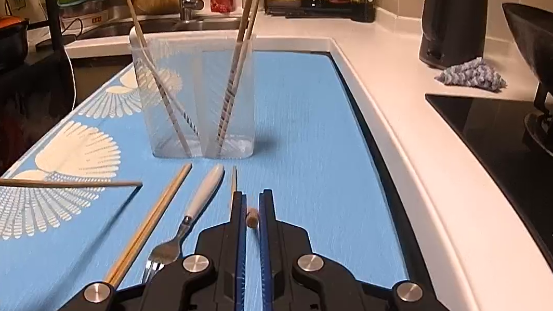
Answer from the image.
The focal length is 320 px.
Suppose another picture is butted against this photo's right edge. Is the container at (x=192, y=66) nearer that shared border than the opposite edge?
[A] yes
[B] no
[B]
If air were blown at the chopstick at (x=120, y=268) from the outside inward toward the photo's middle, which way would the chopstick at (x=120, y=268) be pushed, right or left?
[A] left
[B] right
[B]
